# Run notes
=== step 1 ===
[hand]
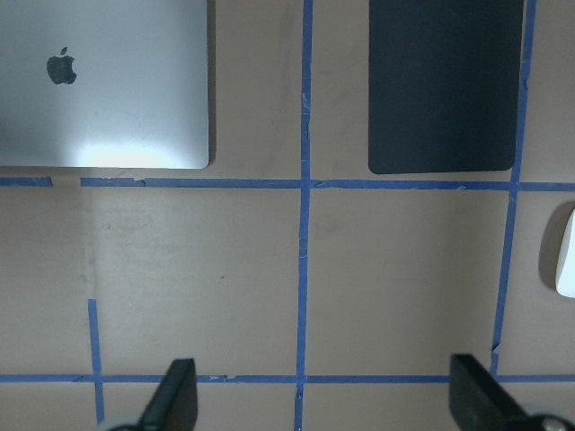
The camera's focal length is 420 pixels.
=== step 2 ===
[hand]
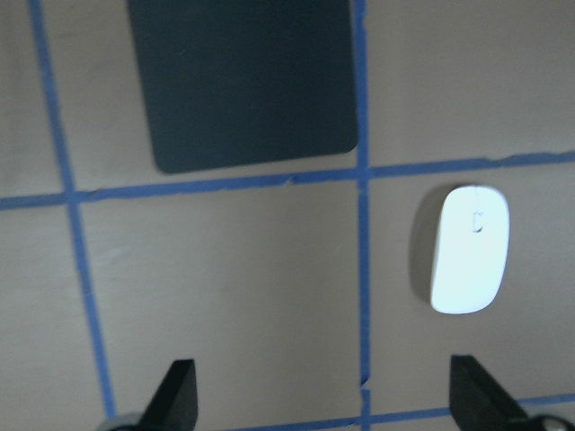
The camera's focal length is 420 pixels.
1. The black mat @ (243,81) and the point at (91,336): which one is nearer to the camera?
black mat @ (243,81)
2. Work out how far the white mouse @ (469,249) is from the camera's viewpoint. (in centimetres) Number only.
35.7
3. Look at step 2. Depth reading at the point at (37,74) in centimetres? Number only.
31.5
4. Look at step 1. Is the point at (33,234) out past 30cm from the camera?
Yep.
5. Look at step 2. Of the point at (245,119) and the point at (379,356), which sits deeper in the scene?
point at (379,356)
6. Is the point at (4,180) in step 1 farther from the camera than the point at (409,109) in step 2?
Yep.
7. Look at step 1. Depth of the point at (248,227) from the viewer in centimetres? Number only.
47.9
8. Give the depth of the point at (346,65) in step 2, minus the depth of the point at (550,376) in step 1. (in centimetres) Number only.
-19.8
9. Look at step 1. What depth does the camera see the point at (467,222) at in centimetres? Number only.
48.3
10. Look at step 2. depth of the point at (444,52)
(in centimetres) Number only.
32.5
